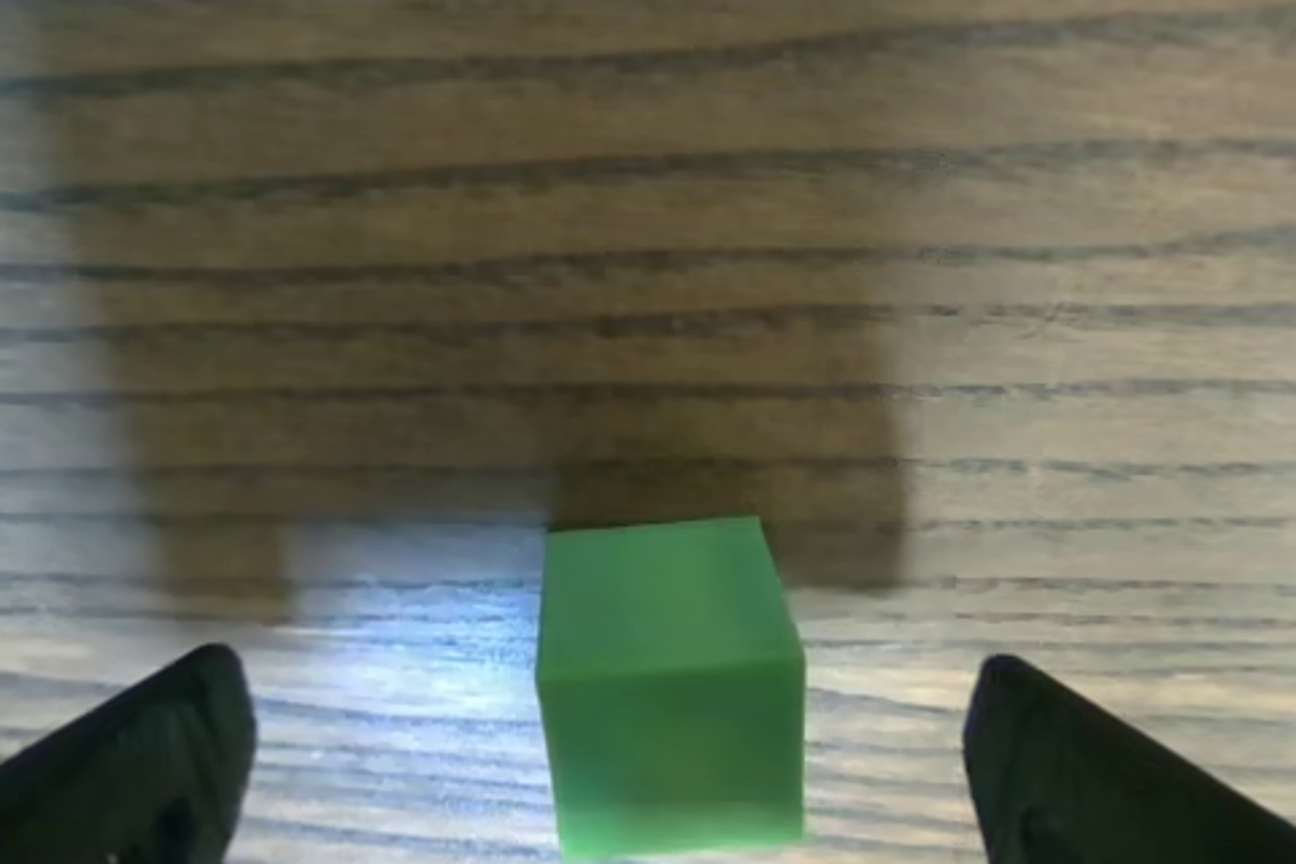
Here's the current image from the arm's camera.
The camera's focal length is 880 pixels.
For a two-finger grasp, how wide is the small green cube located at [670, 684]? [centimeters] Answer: approximately 2.7 cm
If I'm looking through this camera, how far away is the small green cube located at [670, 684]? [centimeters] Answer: approximately 8.7 cm
